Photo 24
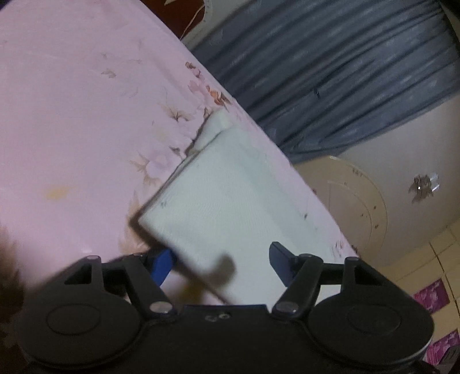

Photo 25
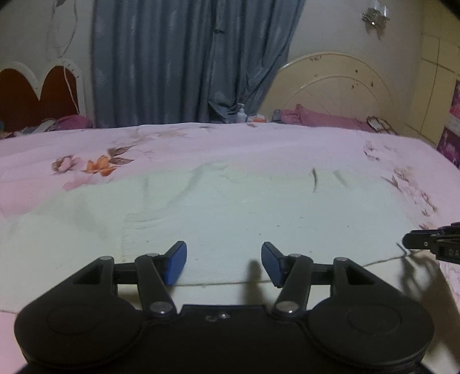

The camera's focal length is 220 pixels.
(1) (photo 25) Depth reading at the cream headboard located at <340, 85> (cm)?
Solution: 148.2
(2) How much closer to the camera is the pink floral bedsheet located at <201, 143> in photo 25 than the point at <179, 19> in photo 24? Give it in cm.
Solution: 82.0
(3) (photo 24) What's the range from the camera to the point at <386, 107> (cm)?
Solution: 124.6
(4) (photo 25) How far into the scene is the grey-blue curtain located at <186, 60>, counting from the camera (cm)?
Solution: 115.9
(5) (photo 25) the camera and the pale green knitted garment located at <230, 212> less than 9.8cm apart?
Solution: nope
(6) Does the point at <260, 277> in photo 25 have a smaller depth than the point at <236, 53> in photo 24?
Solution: yep
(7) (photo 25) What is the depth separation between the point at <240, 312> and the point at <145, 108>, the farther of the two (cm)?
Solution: 122.5
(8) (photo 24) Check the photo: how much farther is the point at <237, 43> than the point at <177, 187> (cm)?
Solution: 106.5
